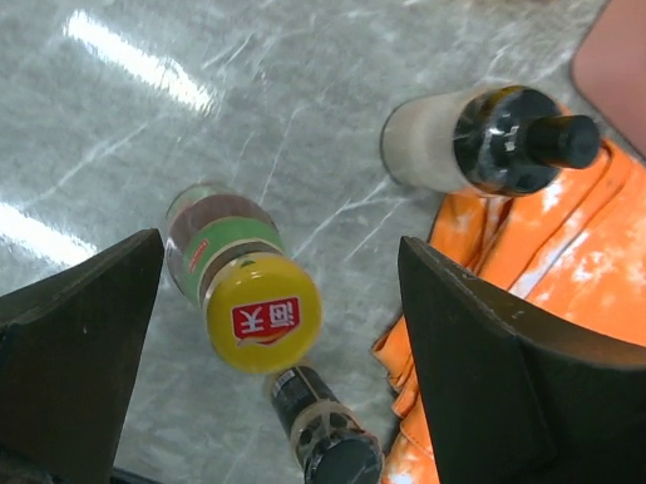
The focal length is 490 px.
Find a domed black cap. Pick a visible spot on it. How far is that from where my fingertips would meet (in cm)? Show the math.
Where the fingertips would meet: pixel (279, 244), depth ≈ 14.9 cm
Domed black cap: pixel (565, 142), depth ≈ 21.8 cm
Forward = object depth - fingertip depth = 21.8 - 14.9 = 6.9 cm
Right of the fingertips ≈ 12.4 cm
Down from the fingertips ≈ -3.7 cm
Total distance = √(forward² + right² + down²) = √(6.9² + 12.4² + (-3.7)²) = 14.7 cm
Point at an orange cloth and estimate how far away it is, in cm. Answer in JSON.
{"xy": [597, 248], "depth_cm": 36.5}
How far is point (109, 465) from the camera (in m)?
0.112
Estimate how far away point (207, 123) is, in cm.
31.4
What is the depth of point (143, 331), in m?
0.134
